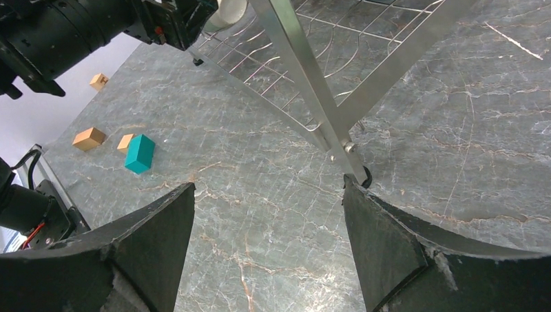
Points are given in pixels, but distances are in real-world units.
Prompt: Distance between pixel (x=119, y=160) and pixel (x=156, y=251) please
Reply in plain English.
Response: ~43.5 centimeters

Prompt: Check whether the distance from the camera to pixel (x=194, y=104) exceeds 70 centimeters.
Response: No

Prompt: Which one is farther, camera-wise: pixel (x=459, y=102) or pixel (x=366, y=280)? Reply in plain English.
Response: Pixel (x=459, y=102), it's more distant.

Prompt: which is nearer, pixel (x=515, y=133) or pixel (x=156, y=251)
Reply in plain English.
Response: Closer: pixel (x=156, y=251)

Prompt: depth of pixel (x=119, y=160)
Reply in plain English.
Response: Maybe 47.6 centimeters.

Prompt: I'd like the distance from the camera to pixel (x=326, y=11). Reply in plain English.
Response: 41.8 centimeters or so.

Prompt: In three-dimensional space, how far apart are pixel (x=459, y=102) and pixel (x=366, y=280)? Reply in plain English.
Response: approx 21.1 centimeters

